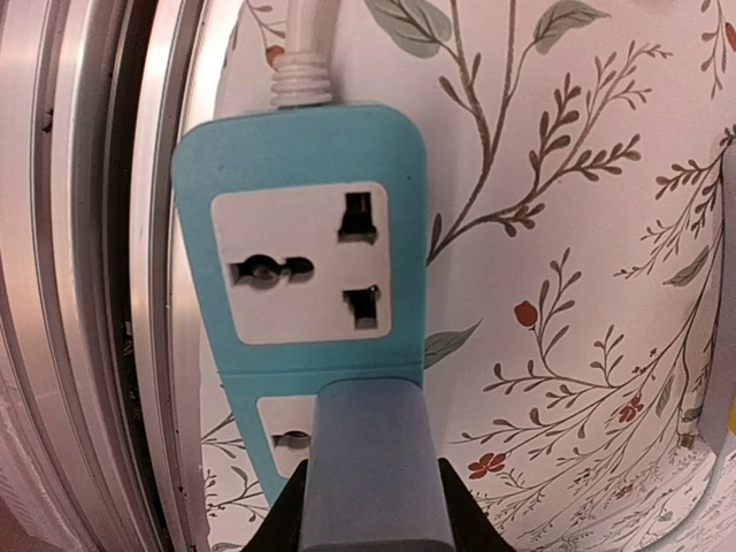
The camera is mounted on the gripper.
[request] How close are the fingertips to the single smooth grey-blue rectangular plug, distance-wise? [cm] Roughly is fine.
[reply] 3 cm away.
